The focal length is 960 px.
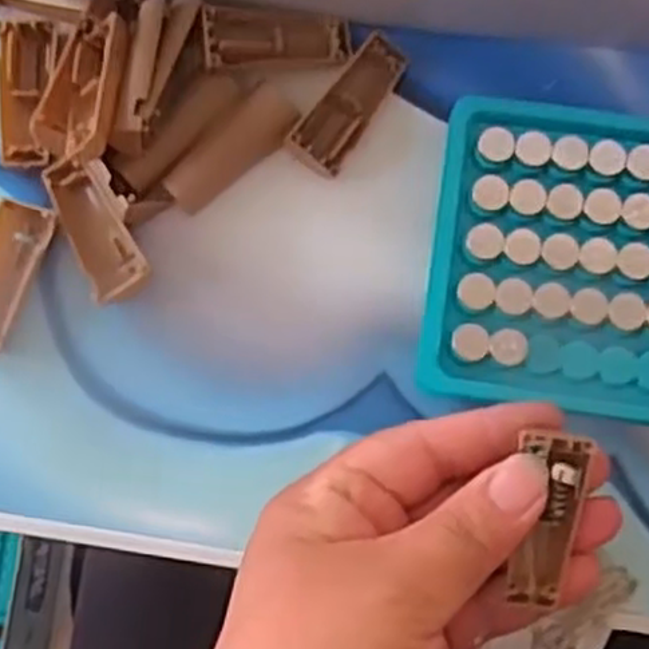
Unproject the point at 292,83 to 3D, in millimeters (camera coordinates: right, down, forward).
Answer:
(-11, -80, 316)

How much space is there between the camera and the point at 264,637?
23.6cm

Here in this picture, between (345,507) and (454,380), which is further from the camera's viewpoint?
(454,380)

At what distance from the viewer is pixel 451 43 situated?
1.070ft

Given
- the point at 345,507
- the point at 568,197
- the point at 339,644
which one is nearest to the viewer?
the point at 339,644

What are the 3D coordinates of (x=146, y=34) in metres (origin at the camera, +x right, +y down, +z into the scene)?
(-0.057, -0.094, 0.306)

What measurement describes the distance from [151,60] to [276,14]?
4.6cm

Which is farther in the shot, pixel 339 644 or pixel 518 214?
pixel 518 214

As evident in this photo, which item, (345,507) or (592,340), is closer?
(345,507)

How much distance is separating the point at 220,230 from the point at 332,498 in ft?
0.342

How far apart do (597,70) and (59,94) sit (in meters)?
0.180

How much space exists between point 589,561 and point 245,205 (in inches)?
6.10

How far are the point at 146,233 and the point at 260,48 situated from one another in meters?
0.072

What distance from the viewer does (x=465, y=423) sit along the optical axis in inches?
10.91

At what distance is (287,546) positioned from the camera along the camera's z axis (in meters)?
0.255

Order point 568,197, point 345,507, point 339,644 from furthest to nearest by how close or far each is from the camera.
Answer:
point 568,197 > point 345,507 > point 339,644

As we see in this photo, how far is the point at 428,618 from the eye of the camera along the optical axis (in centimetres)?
24.2

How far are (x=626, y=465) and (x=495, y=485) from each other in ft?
0.224

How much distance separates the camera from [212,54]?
12.09 inches

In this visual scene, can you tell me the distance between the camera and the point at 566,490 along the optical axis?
0.271 meters

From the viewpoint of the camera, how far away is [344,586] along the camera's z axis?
9.43 inches

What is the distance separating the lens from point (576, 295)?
298 mm

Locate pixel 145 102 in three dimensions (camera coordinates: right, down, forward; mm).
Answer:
(-56, -70, 297)
